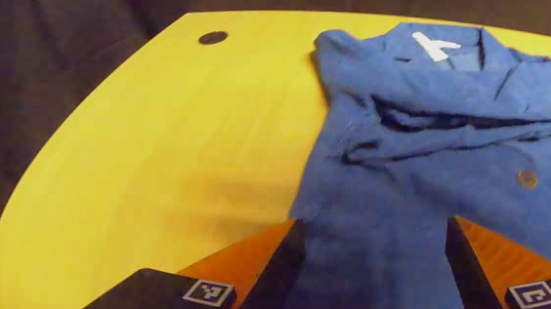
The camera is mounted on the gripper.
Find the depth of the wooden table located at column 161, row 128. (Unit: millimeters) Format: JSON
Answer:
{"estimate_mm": 335}
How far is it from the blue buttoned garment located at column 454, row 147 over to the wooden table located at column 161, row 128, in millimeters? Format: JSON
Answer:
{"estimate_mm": 301}
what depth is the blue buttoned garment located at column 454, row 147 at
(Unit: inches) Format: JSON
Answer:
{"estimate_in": 9.5}
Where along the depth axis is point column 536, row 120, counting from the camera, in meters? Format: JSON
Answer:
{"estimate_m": 0.226}
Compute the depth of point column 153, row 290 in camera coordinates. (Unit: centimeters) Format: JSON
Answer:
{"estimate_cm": 8.6}
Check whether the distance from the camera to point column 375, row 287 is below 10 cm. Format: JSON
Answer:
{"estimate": false}
